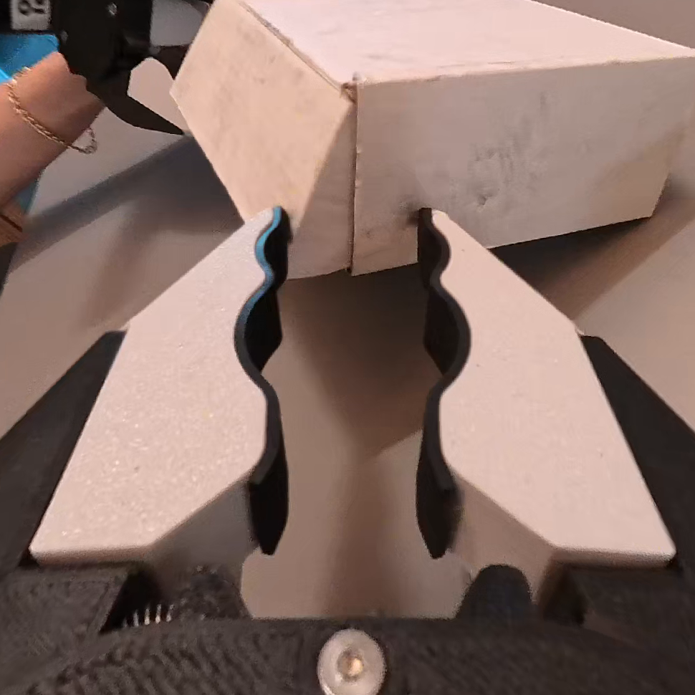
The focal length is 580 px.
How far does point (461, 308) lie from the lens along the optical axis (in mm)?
98

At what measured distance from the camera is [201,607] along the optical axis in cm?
6.1

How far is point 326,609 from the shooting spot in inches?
6.82

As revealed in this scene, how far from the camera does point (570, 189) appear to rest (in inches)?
6.33

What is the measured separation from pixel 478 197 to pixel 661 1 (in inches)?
6.62

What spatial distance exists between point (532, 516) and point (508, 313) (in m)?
0.04

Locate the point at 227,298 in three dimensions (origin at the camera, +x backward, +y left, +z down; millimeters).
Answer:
(-100, 21, -9)

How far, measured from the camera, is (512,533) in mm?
69

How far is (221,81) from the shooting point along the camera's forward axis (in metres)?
0.18

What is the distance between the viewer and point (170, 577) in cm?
6.9

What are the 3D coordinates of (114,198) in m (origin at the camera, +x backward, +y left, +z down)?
(-0.413, 0.170, -0.113)

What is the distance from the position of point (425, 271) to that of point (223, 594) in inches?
3.10

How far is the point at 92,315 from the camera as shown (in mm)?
332

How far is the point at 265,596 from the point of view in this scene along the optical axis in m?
0.18

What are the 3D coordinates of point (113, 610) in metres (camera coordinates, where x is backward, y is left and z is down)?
(-0.063, 0.023, 0.025)
